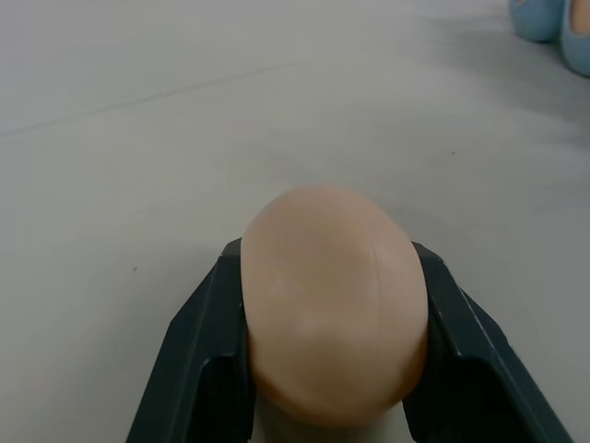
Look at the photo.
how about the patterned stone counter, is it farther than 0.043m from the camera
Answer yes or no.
Not in this picture.
Q: distance between the single loose egg near <332, 299> and the point at <424, 307>?
0.017m.
What's the as-the-crow-flies distance from the point at <566, 23> to the point at <169, 330>?
0.261m.
Estimate how far from the lens the point at <324, 207> is.
0.071m.
